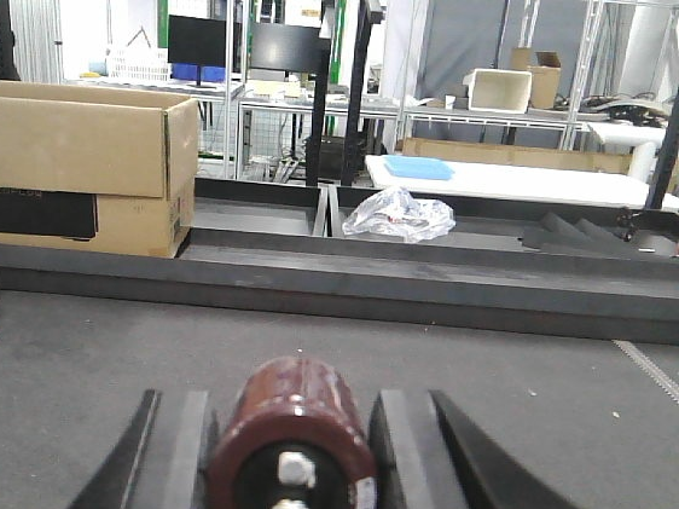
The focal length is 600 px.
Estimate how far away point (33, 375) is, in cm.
71.4
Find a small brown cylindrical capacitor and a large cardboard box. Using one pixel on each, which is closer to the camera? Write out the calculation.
Small brown cylindrical capacitor: pixel (290, 476), depth ≈ 10.0 cm
Large cardboard box: pixel (52, 166), depth ≈ 87.1 cm
Compare the depths: 10.0 < 87.1
Answer: small brown cylindrical capacitor
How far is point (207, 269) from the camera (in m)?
0.890
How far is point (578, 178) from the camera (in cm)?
222.5
